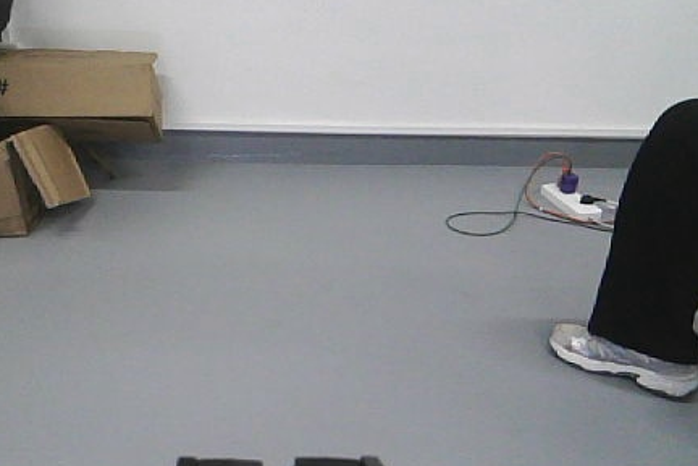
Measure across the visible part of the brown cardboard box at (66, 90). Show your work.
True size ≈ 25.9 cm
Edge pixels: (66, 136), (67, 50)
Size in pixels = √((67 - 66)² + (136 - 50)²) = 86 px
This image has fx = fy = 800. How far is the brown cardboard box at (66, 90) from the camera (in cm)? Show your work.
Distance from the camera = focal length · true size / size in pixels = 800 · 25.9 / 86 = 240.9 cm
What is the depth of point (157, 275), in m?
2.00
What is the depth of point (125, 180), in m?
2.51
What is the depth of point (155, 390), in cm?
160.5
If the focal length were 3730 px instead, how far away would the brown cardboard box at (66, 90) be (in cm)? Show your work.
Distance from the camera = focal length · true size / size in pixels = 3730 · 25.9 / 86 = 1123.3 cm
